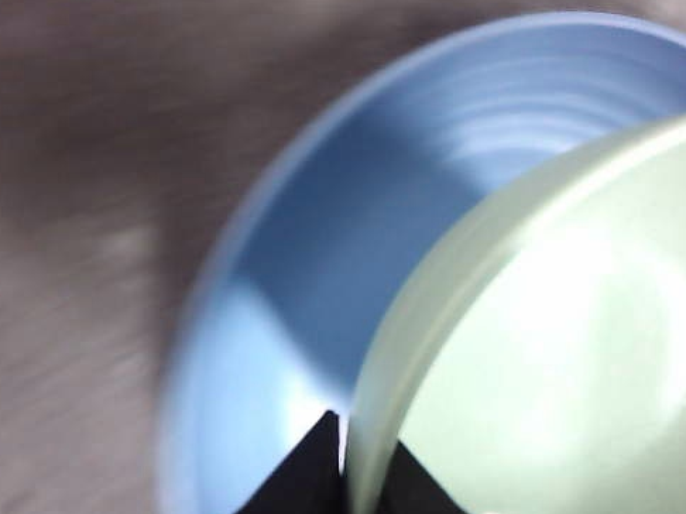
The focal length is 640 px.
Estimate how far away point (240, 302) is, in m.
0.16
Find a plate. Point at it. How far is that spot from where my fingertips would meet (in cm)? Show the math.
Where the fingertips would meet: pixel (356, 428), depth ≈ 12.3 cm
Plate: pixel (312, 246), depth ≈ 16.3 cm
Forward = object depth − fingertip depth = 16.3 − 12.3 = 4.0 cm
Right of the fingertips ≈ -1.1 cm
Down from the fingertips ≈ -3.7 cm
Total distance = √(forward² + right² + down²) = √(4.0² + (-1.1)² + (-3.7)²) = 5.6 cm
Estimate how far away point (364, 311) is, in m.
0.18
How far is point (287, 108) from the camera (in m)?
0.16
